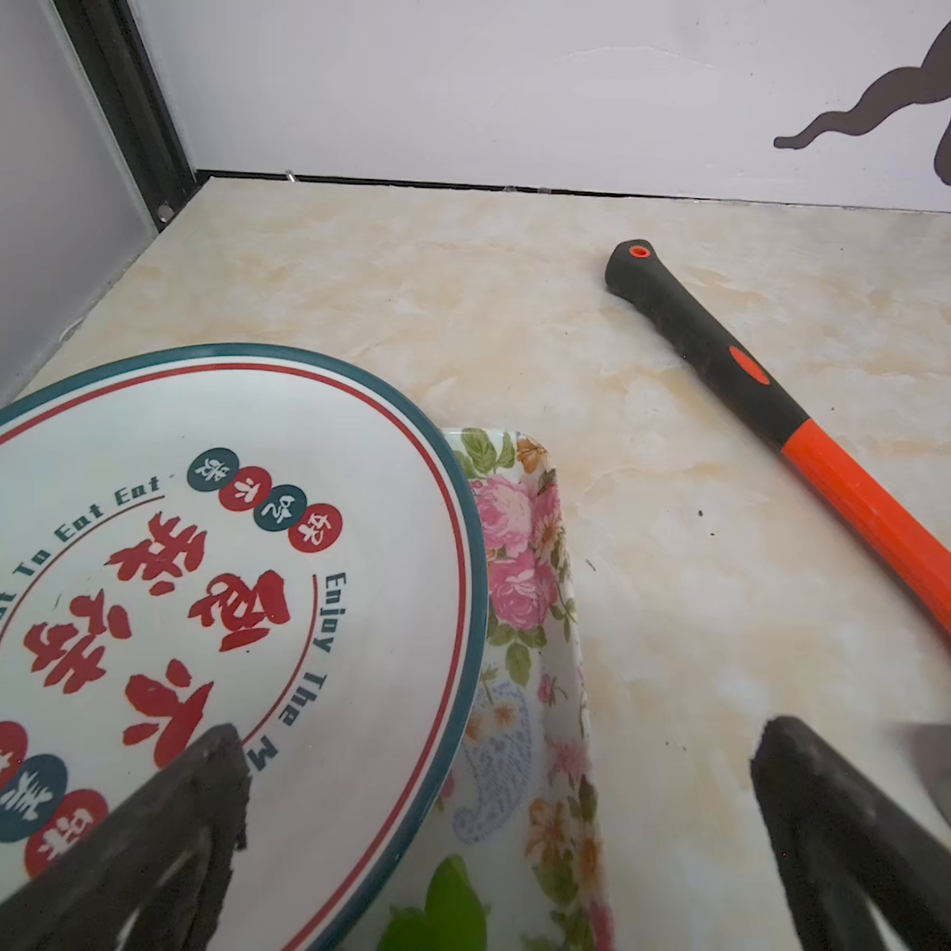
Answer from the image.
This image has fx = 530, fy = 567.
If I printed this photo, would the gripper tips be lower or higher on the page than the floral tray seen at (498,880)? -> higher
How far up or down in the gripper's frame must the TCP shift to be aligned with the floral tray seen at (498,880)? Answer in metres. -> 0.054 down
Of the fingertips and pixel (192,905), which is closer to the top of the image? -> the fingertips
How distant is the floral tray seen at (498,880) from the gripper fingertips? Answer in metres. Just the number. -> 0.055
